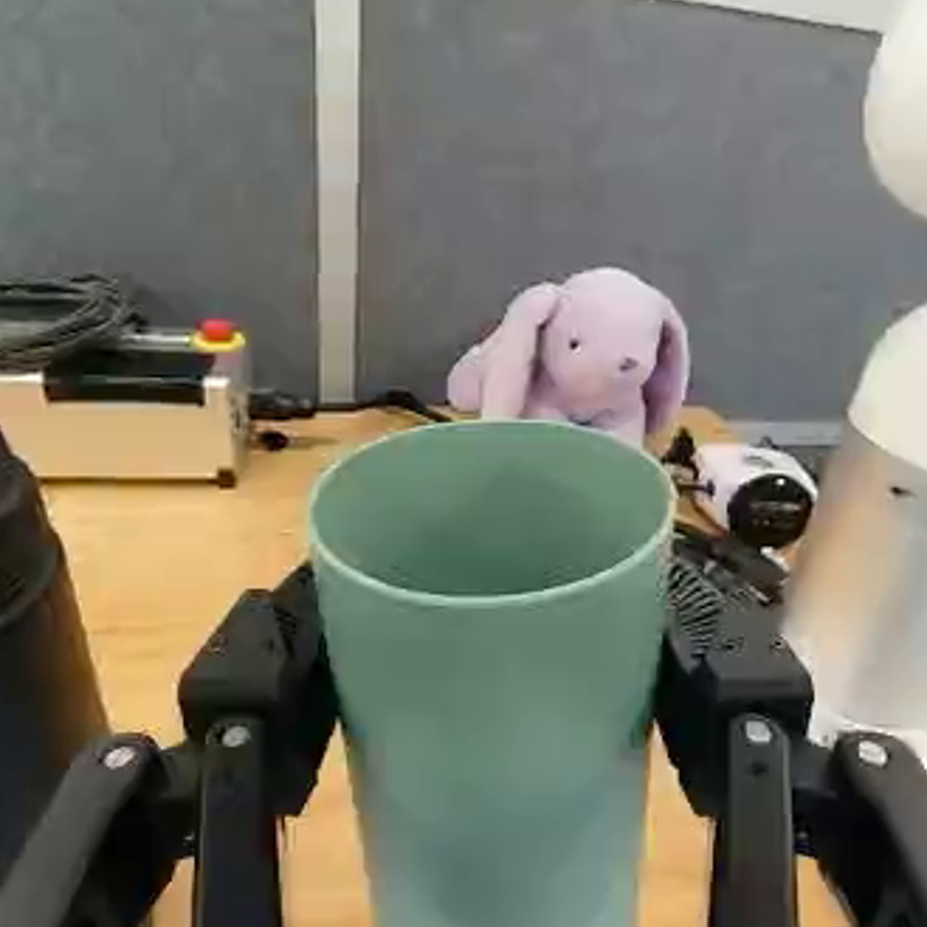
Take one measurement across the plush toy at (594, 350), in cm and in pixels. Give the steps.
True size ~ 19.8 cm
Edge pixels: (491, 333), (688, 367)
Apparent size = sqrt((688 - 491)**2 + (367 - 333)**2) = 200 px
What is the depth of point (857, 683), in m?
0.407
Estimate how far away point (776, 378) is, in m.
0.946
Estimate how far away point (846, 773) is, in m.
0.118
